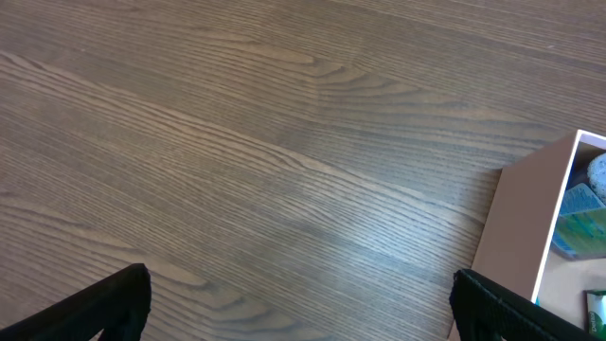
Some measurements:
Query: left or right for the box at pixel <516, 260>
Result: right
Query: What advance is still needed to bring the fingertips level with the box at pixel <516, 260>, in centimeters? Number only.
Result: 10.7
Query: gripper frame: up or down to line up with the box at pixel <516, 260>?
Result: down
